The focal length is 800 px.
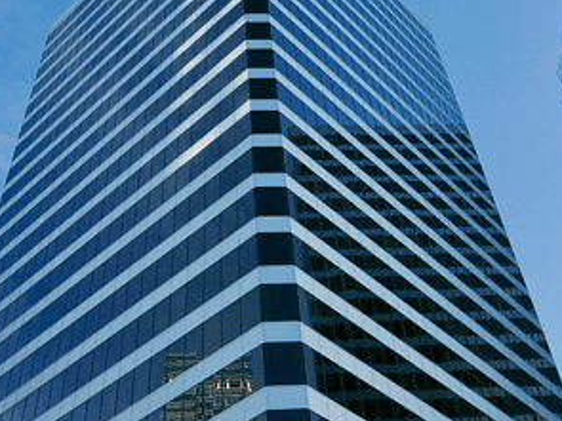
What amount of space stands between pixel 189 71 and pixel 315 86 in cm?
1030

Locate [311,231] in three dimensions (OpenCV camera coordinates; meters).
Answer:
(1.85, 1.26, 48.87)

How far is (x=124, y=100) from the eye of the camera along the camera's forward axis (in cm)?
7041

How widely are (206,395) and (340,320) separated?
8.90m

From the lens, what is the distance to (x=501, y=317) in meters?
65.5

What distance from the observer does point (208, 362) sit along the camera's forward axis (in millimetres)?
42868

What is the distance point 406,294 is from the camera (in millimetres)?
54738

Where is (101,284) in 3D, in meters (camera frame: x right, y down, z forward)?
(-12.31, 5.09, 55.36)

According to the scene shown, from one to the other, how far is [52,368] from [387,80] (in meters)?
41.7

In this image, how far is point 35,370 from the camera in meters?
55.9

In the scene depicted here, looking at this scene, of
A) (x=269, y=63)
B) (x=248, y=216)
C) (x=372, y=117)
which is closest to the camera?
(x=248, y=216)

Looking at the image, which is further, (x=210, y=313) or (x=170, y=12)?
(x=170, y=12)

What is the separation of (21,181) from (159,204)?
28451 mm

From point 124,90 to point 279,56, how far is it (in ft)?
60.7

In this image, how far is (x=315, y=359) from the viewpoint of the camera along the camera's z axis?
4177 cm

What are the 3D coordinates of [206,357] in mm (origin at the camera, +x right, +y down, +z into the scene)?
(-3967, 7817, 43171)

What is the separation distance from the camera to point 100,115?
239 feet

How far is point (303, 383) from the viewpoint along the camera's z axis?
39.8 m

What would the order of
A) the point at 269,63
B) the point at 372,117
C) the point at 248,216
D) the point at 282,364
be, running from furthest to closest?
the point at 372,117, the point at 269,63, the point at 248,216, the point at 282,364

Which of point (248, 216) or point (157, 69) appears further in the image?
point (157, 69)

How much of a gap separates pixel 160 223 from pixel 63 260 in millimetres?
12103

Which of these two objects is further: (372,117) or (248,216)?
(372,117)

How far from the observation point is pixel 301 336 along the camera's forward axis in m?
41.6
